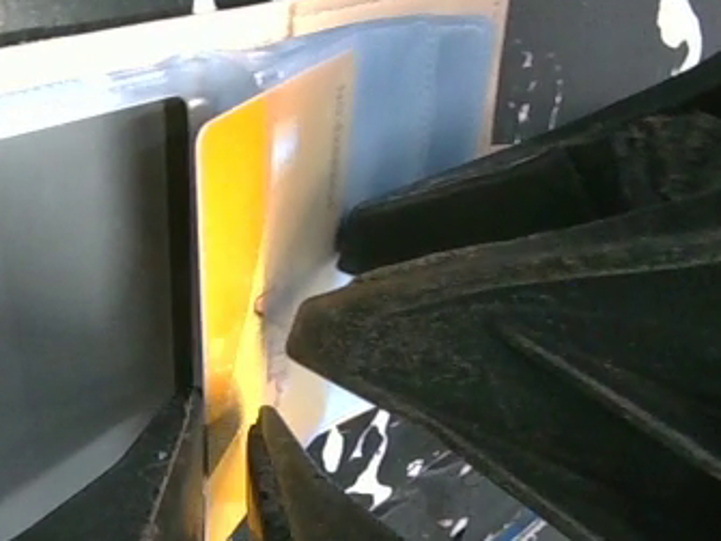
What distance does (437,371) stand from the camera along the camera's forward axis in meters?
0.139

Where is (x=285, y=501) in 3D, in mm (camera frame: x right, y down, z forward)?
(-9, 26, 94)

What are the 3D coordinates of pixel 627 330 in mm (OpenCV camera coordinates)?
(38, 9, 127)

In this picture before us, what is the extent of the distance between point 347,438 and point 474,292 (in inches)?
4.04

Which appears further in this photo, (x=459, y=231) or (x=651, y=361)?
(x=459, y=231)

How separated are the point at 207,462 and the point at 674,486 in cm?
7.6

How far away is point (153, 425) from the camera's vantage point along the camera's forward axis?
0.121 metres

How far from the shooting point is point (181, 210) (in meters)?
0.146

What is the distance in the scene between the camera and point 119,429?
0.154 meters

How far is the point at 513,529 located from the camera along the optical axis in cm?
32.8

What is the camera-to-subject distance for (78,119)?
0.410 ft

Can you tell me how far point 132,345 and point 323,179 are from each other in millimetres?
48

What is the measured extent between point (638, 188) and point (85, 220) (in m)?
0.096

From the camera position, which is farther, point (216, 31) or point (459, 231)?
point (459, 231)

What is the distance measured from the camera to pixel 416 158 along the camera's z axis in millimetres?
183

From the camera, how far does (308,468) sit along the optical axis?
105mm

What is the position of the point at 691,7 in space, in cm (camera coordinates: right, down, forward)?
(9.0, -7.2, 25.0)

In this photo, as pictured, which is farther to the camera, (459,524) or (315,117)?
(459,524)

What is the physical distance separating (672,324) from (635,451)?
2.3cm

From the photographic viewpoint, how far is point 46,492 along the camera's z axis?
0.478ft

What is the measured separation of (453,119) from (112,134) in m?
0.081

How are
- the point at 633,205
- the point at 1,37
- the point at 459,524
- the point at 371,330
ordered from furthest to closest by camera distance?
the point at 459,524 → the point at 633,205 → the point at 371,330 → the point at 1,37

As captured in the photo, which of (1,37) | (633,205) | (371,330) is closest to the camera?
(1,37)
